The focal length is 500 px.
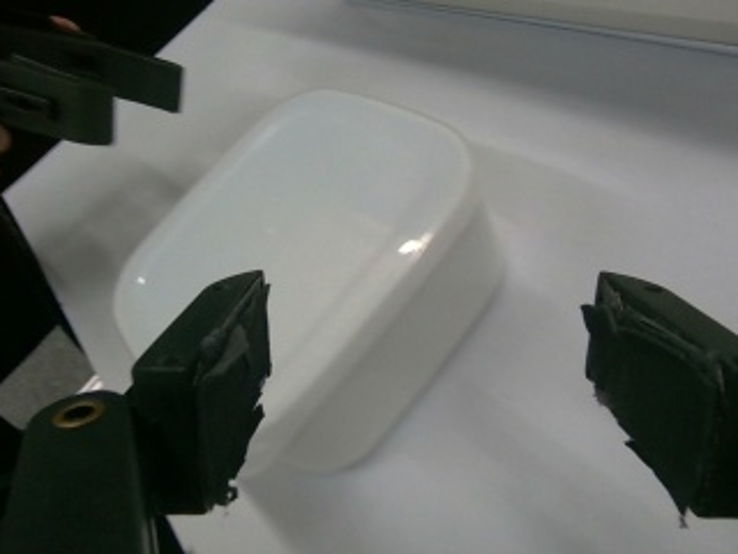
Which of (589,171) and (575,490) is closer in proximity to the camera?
(575,490)

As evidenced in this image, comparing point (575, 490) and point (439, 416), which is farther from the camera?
point (439, 416)

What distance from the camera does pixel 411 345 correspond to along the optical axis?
0.652 ft

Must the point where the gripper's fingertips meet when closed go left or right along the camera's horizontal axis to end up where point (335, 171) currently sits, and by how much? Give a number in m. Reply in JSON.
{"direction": "left", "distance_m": 0.024}

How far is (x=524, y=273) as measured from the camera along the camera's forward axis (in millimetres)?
197

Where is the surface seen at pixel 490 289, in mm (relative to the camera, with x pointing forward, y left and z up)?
(201, -49, -5)

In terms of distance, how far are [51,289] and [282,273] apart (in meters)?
0.253

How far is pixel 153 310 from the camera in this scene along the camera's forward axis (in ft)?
0.606

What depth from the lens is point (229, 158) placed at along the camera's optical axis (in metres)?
0.207

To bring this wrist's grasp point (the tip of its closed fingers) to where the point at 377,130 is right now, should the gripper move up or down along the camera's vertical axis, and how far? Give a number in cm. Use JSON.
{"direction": "up", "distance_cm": 5.8}

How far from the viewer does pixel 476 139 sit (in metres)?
0.244

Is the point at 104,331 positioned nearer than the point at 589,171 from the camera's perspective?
No

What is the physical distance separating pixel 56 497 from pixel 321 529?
14.7cm

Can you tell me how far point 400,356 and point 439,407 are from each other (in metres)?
0.025

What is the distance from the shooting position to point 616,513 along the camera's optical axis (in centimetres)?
14.6

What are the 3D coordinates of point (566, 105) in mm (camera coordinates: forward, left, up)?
(231, -93, 81)

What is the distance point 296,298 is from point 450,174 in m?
0.061

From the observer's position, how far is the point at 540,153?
0.224 meters

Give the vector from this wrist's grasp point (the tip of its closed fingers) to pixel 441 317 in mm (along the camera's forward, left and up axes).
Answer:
(90, -17, -10)

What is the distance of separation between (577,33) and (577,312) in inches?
6.19

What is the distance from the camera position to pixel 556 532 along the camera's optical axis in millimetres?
150

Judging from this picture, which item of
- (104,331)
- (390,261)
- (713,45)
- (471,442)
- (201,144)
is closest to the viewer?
(390,261)

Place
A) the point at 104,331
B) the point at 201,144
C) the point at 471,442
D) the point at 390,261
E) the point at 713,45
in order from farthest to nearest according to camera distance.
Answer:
1. the point at 201,144
2. the point at 104,331
3. the point at 713,45
4. the point at 471,442
5. the point at 390,261

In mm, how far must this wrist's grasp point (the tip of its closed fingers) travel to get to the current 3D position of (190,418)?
59

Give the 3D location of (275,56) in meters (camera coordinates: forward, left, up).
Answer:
(0.368, 0.068, 0.161)

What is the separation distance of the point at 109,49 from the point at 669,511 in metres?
0.299

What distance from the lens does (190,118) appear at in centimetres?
37.4
